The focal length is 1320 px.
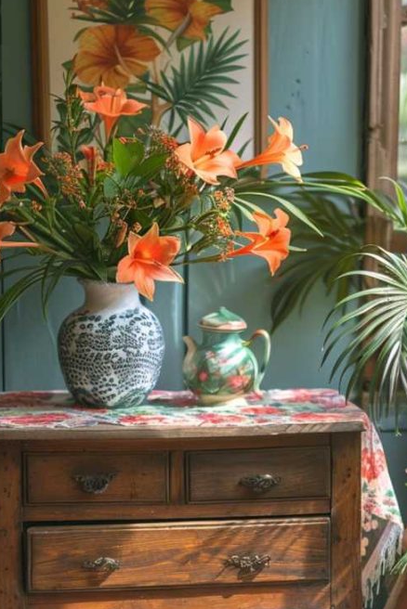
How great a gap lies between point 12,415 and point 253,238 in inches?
25.7

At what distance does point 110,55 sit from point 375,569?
1.38m

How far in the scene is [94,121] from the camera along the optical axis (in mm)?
3230

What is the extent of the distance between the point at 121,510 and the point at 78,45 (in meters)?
1.14

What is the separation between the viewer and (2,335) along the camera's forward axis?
10.8 feet

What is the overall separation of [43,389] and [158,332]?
1.55ft

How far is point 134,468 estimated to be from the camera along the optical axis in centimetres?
284

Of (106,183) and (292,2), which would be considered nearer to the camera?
(106,183)

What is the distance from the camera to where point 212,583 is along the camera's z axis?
2.87 metres

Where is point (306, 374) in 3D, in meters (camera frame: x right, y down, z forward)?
(0.27, 0.18, 3.41)

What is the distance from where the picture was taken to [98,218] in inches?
113

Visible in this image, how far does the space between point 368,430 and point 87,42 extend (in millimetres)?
1148

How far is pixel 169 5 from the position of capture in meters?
3.25

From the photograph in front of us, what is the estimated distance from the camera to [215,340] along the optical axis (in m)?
3.04

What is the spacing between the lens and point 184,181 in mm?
2841

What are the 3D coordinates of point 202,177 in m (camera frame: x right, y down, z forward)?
(0.00, -0.26, 2.76)

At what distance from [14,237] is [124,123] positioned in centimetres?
39

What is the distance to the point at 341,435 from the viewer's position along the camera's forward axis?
2884 millimetres

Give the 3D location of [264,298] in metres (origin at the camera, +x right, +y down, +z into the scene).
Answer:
(0.16, -0.02, 3.39)

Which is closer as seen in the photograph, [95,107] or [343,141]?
[95,107]
